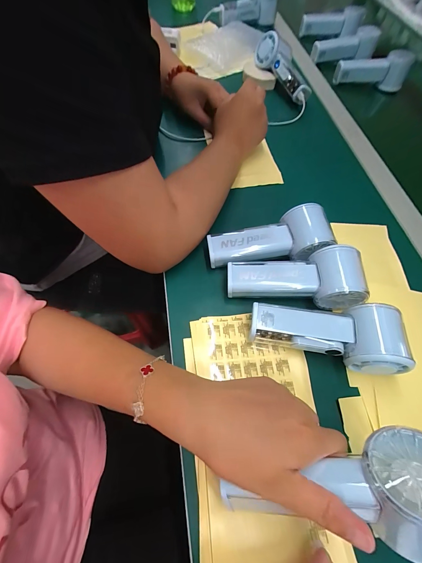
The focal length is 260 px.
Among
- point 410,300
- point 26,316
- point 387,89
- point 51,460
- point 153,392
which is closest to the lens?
point 153,392

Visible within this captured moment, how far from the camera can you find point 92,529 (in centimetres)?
31.8

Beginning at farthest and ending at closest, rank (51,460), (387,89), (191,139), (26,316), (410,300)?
(387,89)
(191,139)
(410,300)
(51,460)
(26,316)

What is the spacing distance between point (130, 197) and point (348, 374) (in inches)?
11.03

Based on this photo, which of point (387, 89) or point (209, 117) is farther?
point (387, 89)

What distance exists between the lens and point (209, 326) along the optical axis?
0.927 feet

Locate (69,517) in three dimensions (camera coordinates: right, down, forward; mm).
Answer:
(-154, 258, 279)

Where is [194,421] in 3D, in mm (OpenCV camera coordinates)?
(-11, 95, 173)

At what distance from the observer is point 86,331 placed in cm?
24.9

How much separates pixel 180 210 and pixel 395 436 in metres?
0.256

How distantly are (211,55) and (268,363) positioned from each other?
0.619 meters

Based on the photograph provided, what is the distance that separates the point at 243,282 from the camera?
290mm

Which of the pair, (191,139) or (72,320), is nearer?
(72,320)

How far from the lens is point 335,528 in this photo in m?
0.145

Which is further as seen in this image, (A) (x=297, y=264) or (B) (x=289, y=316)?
(A) (x=297, y=264)

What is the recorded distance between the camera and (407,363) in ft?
0.738

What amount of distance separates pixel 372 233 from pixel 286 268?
0.536 ft

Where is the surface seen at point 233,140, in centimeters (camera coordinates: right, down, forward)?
(3.5, -21.8, 39.5)

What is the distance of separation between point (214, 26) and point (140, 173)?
28.16 inches

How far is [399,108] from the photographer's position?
0.578 metres

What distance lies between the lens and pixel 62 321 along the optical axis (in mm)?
258

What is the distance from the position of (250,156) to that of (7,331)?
39.5 cm

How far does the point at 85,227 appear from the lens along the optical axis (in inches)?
9.70
